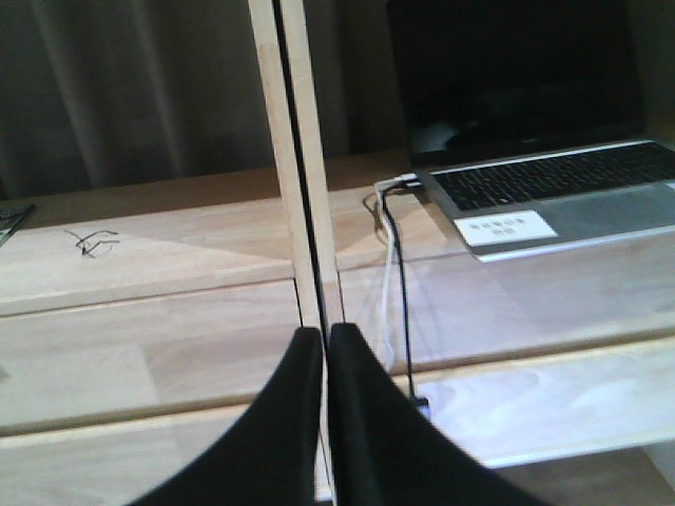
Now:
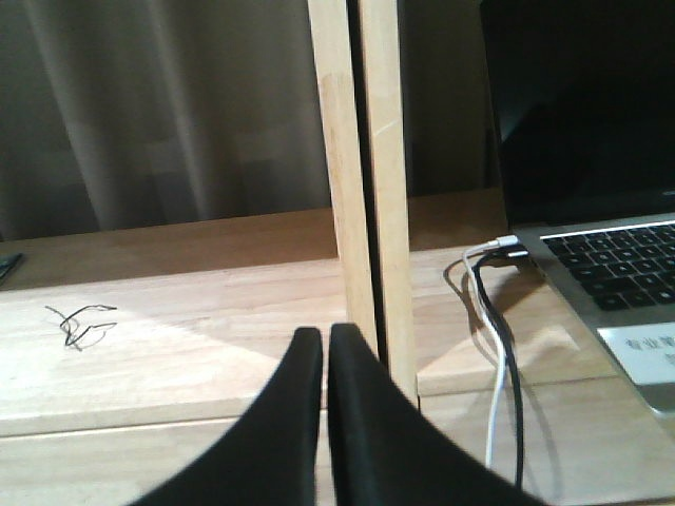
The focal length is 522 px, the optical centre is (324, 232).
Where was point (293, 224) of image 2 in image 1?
[253, 177]
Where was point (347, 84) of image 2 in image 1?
[275, 51]
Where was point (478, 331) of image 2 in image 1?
[379, 230]
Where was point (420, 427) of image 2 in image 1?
on the gripper
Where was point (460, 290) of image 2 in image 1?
[372, 209]
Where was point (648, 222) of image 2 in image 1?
[507, 161]
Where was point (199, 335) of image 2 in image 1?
[183, 244]
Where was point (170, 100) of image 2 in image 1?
[150, 82]
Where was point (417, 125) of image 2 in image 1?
[350, 100]
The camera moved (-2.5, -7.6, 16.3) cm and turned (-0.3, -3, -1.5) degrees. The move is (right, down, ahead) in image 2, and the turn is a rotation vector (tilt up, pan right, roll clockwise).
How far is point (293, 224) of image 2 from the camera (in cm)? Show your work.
In image 1: (253, 177)
Lens distortion: small
Corrected for the turn = (253, 177) rotated by (0.3, 3, 1.5) degrees = (282, 173)
Parallax in y = 173 - 224 = -51 px
Pixels from centre = 173 - 232 = -59 px
Depth = (focal length · move down - pixels from centre · move ahead) / parallax = (522 · (-7.6) - (-59) · 16.3) / (-51) = (-3967.2 - (-961.7)) / (-51) = -3005.5 / (-51) = 58.9 cm
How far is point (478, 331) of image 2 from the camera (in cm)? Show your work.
In image 1: (379, 230)
Lens distortion: small
Corrected for the turn = (379, 230) rotated by (0.3, 3, 1.5) degrees = (407, 229)
Parallax in y = 229 - 331 = -102 px
Pixels from centre = 229 - 232 = -3 px
Depth = (focal length · move down - pixels from centre · move ahead) / parallax = (522 · (-7.6) - (-3) · 16.3) / (-102) = (-3967.2 - (-48.9)) / (-102) = -3918.3 / (-102) = 38.4 cm
